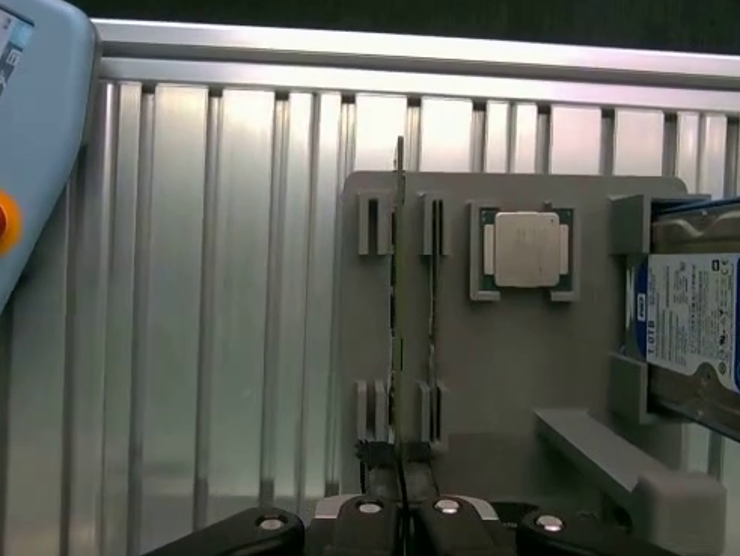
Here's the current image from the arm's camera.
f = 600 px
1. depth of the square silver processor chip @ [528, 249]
34.0 cm
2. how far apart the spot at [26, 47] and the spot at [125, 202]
9.5 cm
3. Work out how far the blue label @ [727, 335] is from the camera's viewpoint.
25.7 cm
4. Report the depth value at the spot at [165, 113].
35.2 cm
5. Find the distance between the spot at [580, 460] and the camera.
29.2 cm
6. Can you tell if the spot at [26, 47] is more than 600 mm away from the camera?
No
